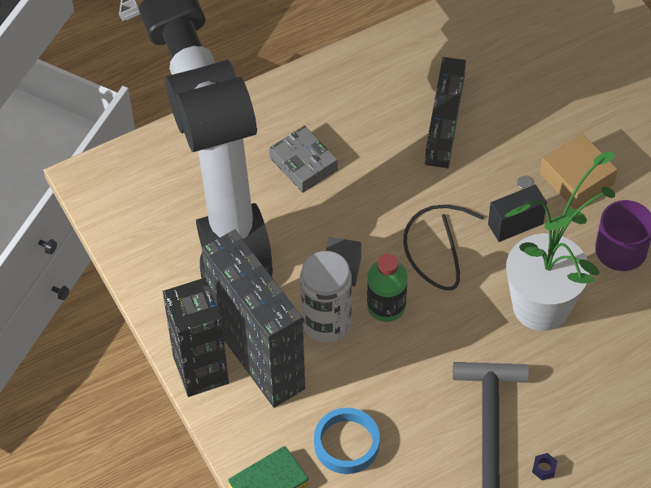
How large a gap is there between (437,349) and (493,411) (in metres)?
0.142

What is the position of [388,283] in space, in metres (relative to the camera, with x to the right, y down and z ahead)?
(0.093, 0.058, 2.755)

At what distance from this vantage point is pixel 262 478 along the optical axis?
2.671 m

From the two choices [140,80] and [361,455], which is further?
[140,80]

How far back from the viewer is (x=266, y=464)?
8.802ft

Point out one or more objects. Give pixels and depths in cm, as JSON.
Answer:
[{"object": "bottle", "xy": [386, 289], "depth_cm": 275.9}]

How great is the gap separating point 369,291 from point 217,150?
13.77 inches

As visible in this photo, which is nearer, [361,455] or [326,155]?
[361,455]

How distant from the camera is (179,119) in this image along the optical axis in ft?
8.619

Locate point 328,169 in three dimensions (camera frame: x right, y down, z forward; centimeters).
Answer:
(0.4, -11.8, 296.1)

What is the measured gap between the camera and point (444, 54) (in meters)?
3.104

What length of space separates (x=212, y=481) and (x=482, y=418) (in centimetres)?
88.2

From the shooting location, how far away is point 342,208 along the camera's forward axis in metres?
2.944

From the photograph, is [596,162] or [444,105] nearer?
[596,162]

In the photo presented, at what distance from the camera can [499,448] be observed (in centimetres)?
270.4

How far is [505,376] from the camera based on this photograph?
275.9 cm

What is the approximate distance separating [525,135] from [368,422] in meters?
0.587

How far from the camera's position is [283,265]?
9.479 feet
